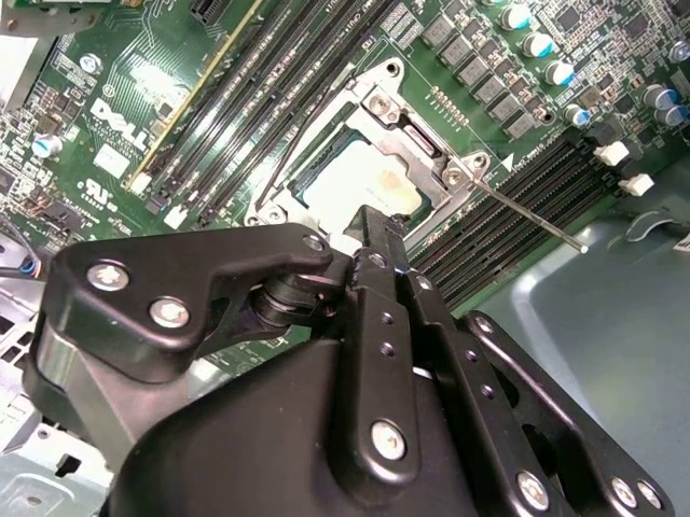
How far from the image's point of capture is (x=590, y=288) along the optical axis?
189 mm

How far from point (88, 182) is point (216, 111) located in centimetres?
7.5

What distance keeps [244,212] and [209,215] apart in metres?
0.016

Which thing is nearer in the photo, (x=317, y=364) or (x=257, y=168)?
(x=317, y=364)

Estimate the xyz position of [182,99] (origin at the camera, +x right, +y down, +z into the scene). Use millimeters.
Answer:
(-68, -67, 181)

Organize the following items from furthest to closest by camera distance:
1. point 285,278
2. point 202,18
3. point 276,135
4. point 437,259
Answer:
point 437,259, point 276,135, point 202,18, point 285,278

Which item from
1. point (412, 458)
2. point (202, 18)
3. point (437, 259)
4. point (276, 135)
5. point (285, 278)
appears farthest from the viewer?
point (437, 259)

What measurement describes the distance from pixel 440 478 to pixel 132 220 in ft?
0.638

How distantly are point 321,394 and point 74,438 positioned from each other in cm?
17.2

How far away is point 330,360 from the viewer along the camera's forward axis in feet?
0.273

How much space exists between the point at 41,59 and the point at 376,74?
0.136 m

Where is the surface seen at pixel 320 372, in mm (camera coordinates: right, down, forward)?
(-4, 22, 80)

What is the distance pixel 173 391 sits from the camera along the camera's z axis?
6.9cm

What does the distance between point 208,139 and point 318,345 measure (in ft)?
0.438

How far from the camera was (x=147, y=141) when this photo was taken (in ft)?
0.625

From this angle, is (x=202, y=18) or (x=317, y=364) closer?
(x=317, y=364)

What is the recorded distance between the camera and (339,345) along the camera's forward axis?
0.087 metres

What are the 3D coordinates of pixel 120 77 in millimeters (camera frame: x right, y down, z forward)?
(-94, -75, 177)

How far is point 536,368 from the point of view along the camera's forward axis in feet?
0.354

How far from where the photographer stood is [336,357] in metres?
0.084

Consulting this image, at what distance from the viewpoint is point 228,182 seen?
197 millimetres

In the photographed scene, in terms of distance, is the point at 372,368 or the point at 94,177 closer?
the point at 372,368

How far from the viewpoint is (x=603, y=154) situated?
0.171 m
